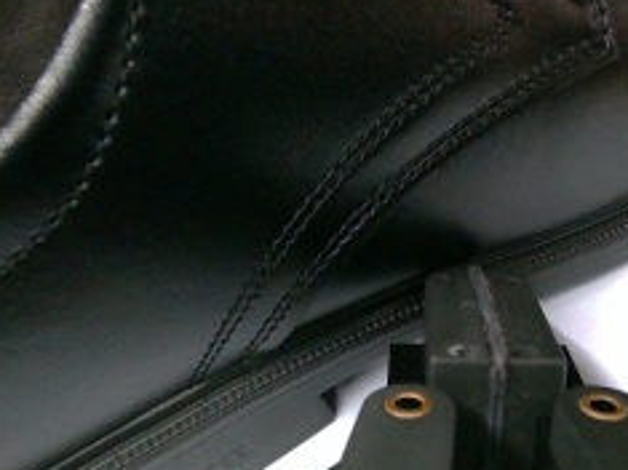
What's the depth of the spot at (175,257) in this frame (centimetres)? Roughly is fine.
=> approximately 7cm
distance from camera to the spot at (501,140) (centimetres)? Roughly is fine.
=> approximately 8cm
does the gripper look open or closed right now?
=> it looks closed
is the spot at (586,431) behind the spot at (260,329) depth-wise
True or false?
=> false
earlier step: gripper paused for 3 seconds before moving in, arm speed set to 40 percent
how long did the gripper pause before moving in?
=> 3 seconds
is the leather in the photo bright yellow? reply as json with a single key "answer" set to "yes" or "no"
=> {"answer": "no"}
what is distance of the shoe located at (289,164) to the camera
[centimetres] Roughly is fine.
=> approximately 7cm
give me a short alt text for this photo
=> close-up of stitched black leather beside a gripper
